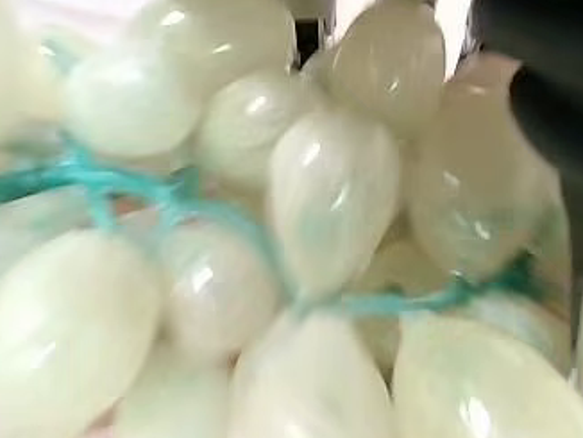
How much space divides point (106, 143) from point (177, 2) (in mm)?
28

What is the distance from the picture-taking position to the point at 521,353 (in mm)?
76

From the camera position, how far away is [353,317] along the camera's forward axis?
0.291 feet

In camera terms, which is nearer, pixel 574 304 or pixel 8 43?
pixel 574 304

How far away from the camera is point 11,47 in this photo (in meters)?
0.111

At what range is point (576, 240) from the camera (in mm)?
64

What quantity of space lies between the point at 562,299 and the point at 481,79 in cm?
4.1

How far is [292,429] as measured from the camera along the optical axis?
82 millimetres

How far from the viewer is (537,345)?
80 millimetres

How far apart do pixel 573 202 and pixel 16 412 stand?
3.34 inches

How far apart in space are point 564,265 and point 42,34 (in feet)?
0.347

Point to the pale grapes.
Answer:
(308, 358)

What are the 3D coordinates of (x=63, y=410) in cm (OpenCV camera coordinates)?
(-3.5, 3.0, 9.1)

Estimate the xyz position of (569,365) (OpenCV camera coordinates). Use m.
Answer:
(0.040, 0.021, 0.077)

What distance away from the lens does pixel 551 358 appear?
0.078 m

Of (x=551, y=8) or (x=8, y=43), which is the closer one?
(x=551, y=8)

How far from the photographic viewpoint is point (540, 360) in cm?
7.5
